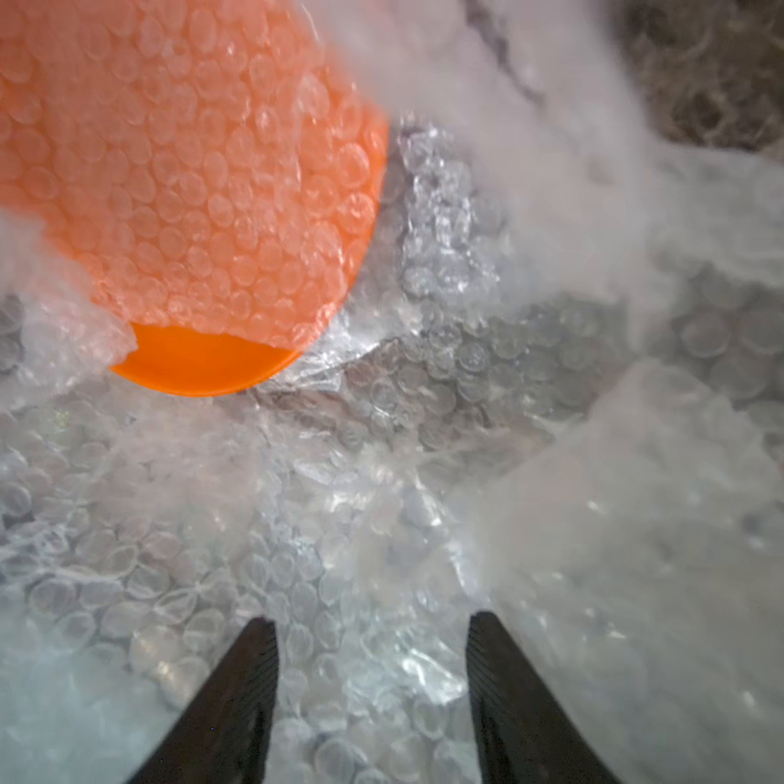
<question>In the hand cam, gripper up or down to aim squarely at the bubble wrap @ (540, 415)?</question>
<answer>up</answer>
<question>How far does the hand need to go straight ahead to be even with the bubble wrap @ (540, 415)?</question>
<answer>about 54 millimeters</answer>
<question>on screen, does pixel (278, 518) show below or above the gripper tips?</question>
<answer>above</answer>
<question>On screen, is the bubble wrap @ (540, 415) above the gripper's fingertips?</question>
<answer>yes</answer>
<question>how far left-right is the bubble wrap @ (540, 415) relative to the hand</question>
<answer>51 millimeters to the right</answer>
